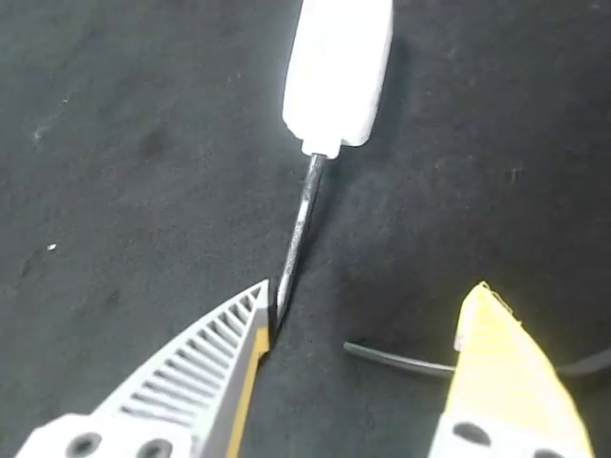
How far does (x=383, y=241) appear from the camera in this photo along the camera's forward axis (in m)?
0.152

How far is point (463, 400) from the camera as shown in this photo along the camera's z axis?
0.274 ft

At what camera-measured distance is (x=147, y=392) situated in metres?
0.085

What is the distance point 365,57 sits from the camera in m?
0.146

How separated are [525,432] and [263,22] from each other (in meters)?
0.163

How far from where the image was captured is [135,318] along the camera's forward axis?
0.171 meters

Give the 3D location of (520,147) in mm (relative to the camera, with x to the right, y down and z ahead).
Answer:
(76, -26, 147)

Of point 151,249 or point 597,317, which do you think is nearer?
point 597,317

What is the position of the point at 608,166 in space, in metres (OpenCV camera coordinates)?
(0.101, -0.018, 0.140)

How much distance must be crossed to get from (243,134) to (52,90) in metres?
0.094

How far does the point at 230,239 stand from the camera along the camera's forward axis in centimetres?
16.6

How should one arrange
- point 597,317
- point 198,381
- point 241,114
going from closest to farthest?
point 198,381 < point 597,317 < point 241,114

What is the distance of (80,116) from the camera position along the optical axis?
0.620ft

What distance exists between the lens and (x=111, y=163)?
0.598 feet

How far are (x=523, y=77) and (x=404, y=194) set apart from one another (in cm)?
5.6

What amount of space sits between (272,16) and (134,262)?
0.113 m

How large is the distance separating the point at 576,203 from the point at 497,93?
45 millimetres

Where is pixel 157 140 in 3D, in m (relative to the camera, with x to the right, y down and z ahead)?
(-0.057, -0.034, 0.179)

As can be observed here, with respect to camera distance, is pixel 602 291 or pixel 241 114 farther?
pixel 241 114

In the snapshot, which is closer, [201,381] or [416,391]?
[201,381]

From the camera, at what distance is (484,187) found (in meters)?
0.147

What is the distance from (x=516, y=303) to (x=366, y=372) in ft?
0.176

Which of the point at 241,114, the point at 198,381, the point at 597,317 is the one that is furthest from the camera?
the point at 241,114
